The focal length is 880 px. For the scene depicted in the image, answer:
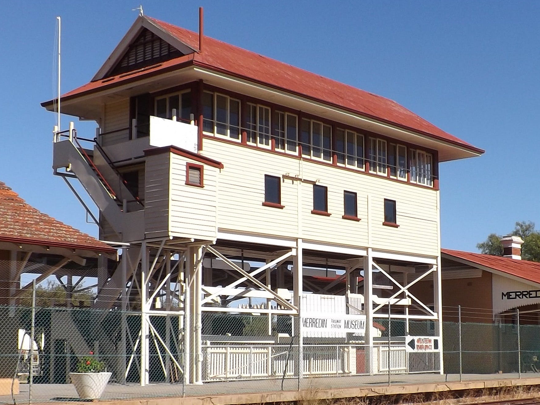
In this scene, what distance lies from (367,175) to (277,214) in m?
4.50

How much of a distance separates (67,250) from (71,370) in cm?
536

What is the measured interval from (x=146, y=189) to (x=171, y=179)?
1146mm

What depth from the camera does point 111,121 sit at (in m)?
27.3

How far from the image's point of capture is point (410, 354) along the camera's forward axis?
29.0 metres

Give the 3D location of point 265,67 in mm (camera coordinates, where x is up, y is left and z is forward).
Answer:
(4382, 111, 28992)

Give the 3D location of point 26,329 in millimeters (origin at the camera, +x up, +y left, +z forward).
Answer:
(-2862, 5440, 20143)

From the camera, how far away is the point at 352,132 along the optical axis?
29290 mm

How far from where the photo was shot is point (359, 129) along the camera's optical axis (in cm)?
2940

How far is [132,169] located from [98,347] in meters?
5.38

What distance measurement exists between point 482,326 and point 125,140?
42.7 ft

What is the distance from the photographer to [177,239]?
2323 cm

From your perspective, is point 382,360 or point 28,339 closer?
point 28,339

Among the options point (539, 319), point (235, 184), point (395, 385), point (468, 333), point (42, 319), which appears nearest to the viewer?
point (42, 319)

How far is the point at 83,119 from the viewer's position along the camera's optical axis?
2884cm

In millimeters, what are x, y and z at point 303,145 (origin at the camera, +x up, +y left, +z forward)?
(1756, -1056, 27483)

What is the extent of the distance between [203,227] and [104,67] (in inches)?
302

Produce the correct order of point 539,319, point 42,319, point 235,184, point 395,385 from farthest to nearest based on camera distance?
1. point 539,319
2. point 235,184
3. point 395,385
4. point 42,319

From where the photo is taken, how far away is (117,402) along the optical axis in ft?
53.1

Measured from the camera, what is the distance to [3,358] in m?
19.5

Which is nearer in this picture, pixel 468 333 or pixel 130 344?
pixel 130 344

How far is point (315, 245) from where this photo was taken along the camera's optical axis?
2737cm

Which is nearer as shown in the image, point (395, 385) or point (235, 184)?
point (395, 385)
